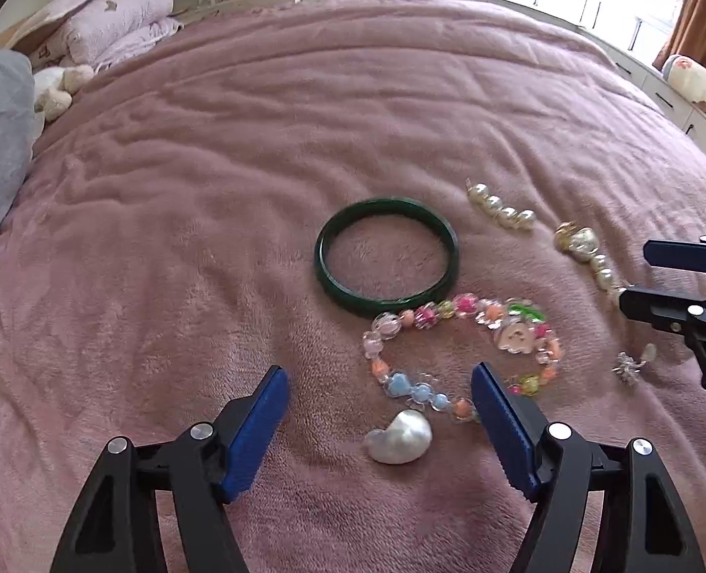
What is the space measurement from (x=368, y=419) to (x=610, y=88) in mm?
705

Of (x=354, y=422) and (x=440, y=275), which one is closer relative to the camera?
(x=354, y=422)

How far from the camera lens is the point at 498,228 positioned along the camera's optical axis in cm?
16.4

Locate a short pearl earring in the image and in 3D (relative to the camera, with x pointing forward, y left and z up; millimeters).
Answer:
(502, 209), at (168, -88, 46)

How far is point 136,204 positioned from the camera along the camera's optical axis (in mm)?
208

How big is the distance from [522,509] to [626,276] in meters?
0.154

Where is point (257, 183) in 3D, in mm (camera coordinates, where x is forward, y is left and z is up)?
(198, 65, 69)

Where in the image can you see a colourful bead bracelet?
[463, 351]

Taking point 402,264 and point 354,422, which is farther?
point 402,264

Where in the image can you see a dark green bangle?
(386, 255)

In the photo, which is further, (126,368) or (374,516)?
(126,368)

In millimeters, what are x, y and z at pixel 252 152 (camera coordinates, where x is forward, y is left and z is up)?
(226, 82, 107)

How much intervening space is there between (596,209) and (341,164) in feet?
0.607

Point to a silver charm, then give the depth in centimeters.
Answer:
[585, 254], 14.8 centimeters

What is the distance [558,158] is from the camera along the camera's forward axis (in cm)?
20.2

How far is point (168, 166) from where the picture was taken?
236mm

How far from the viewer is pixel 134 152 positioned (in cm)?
26.8

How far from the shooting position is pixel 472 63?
0.331 meters

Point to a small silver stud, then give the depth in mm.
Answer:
(629, 371), 113 mm

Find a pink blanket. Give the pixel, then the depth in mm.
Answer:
[220,166], 220 mm

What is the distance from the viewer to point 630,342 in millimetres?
122

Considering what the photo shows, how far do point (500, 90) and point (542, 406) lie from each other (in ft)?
1.113

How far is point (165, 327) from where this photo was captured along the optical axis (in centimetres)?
13.7
